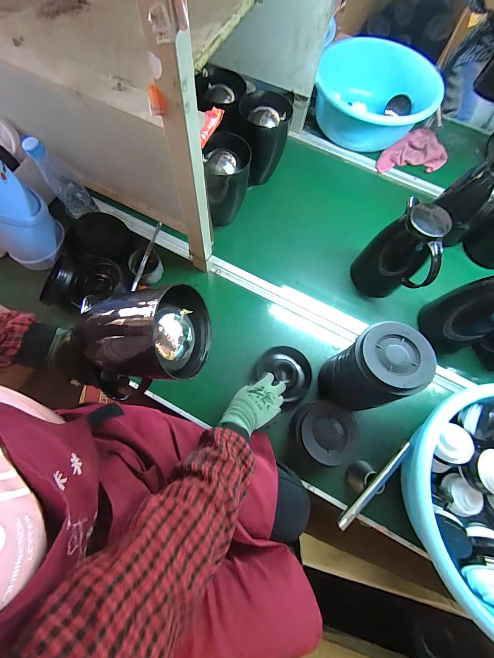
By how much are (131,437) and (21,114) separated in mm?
702

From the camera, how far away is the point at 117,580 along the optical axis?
230 millimetres

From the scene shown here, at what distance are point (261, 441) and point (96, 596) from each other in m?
0.37

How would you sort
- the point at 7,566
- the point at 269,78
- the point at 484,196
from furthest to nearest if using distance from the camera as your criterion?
the point at 269,78
the point at 484,196
the point at 7,566

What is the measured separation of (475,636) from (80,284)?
106.4cm

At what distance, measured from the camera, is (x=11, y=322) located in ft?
1.26

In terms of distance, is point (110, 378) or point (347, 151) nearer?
point (110, 378)

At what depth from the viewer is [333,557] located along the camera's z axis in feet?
1.87

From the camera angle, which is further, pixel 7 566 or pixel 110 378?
pixel 110 378

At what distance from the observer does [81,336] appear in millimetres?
420

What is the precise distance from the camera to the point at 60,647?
18.8 centimetres

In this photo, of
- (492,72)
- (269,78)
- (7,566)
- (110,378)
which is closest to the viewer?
(7,566)

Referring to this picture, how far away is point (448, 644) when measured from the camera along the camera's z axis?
558mm

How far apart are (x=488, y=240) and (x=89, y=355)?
0.94m

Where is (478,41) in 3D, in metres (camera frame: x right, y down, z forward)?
(0.808, -1.008, 0.978)

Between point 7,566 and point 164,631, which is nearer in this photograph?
point 7,566

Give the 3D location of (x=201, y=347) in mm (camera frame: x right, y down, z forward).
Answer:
(-67, 26, 397)

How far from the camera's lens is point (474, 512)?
525 mm

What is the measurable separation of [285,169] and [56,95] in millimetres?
631

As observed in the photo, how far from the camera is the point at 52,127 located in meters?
0.55

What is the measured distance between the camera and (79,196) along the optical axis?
62.9 cm

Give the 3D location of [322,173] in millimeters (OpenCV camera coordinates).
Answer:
(243, -504, 895)

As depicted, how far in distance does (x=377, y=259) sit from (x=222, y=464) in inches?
21.95
